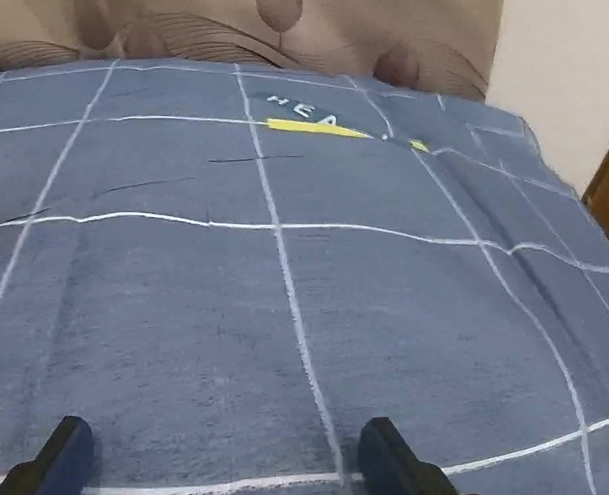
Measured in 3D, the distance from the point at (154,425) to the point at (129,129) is 21 centimetres.
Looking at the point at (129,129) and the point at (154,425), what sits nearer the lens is the point at (154,425).
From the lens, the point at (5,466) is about 8 centimetres away.
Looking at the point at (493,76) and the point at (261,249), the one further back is the point at (493,76).
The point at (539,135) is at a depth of 53 centimetres.
